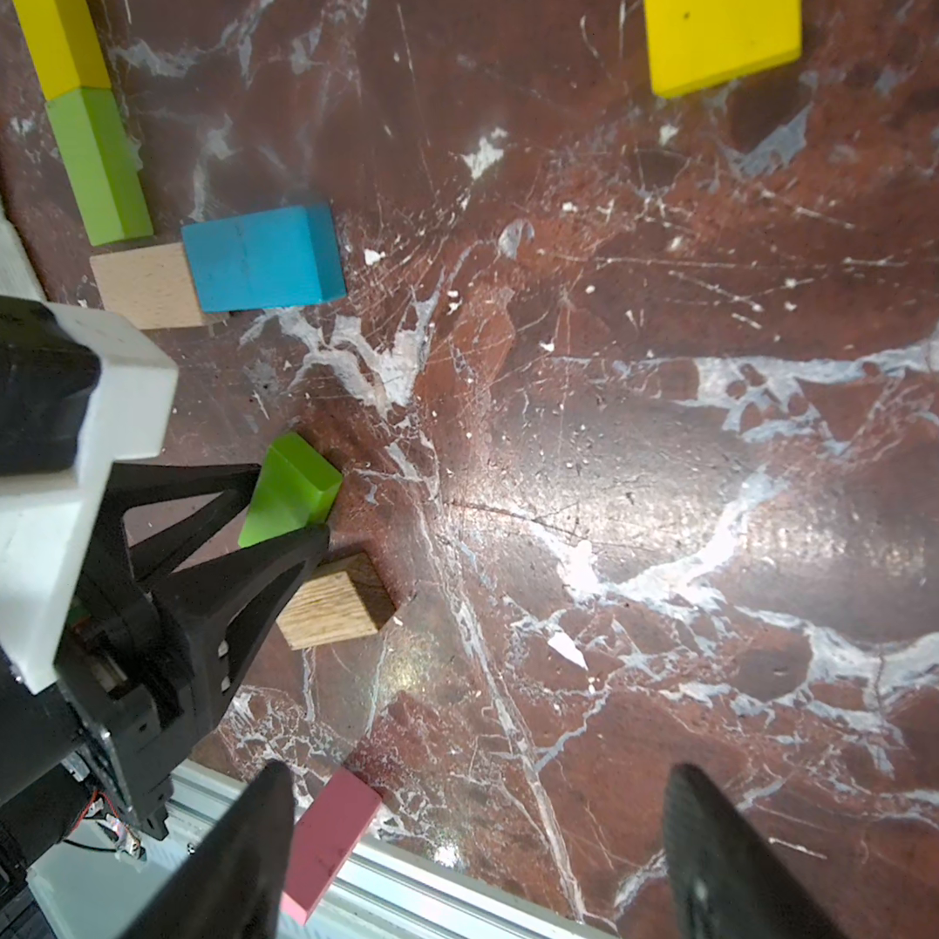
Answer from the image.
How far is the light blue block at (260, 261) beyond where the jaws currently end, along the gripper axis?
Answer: 14.6 cm
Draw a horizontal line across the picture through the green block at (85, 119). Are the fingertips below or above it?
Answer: below
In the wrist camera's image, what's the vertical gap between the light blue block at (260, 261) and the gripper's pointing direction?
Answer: up: 5.2 cm
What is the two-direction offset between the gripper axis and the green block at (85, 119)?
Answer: left: 14.8 cm and up: 9.3 cm
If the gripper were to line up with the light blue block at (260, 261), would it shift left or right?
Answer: left
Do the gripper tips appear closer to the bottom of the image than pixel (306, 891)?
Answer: no
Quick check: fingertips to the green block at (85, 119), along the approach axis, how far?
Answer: 18.4 cm
